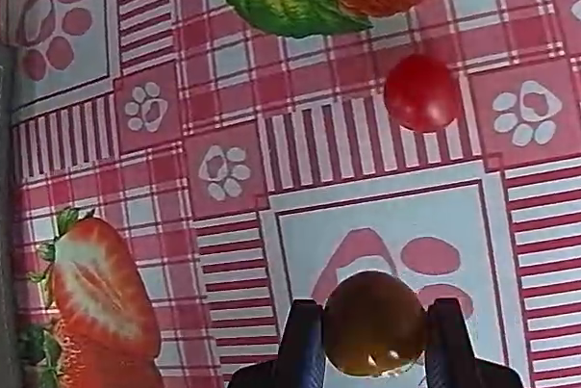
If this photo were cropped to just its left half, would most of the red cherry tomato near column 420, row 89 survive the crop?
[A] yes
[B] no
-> B
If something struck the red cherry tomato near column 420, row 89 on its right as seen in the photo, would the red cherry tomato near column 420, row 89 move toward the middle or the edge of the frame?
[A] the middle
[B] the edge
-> A
